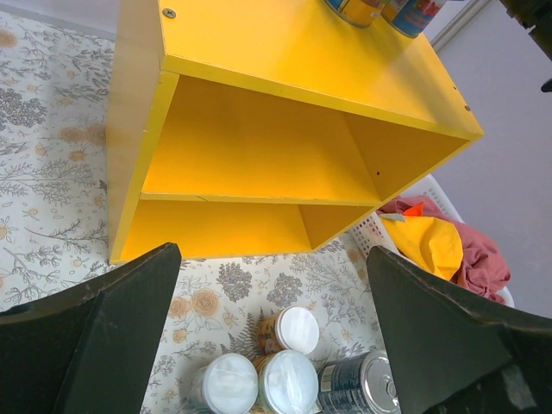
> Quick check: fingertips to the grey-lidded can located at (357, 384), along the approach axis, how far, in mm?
21 mm
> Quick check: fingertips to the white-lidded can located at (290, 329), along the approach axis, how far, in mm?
84 mm
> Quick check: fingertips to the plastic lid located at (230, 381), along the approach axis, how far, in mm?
15 mm
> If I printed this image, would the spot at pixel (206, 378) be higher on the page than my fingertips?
No
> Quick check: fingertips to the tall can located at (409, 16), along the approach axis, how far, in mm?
332 mm
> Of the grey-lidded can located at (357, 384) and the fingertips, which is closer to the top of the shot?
The fingertips
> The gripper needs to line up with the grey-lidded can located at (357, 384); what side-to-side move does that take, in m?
Right 0.106 m
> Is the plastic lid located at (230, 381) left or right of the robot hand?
Left
